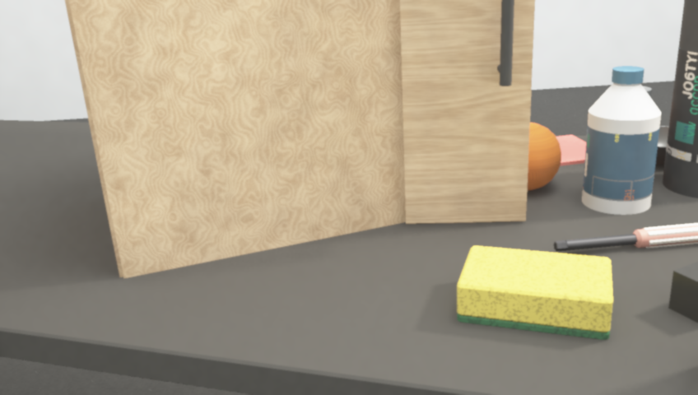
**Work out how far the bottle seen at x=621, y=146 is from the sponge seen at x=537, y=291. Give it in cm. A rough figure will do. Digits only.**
25

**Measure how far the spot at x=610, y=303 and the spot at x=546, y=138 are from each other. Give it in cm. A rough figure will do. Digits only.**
30

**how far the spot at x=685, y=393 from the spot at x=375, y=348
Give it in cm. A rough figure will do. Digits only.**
21

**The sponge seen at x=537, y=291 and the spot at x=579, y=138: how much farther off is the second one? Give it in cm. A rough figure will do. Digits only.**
44

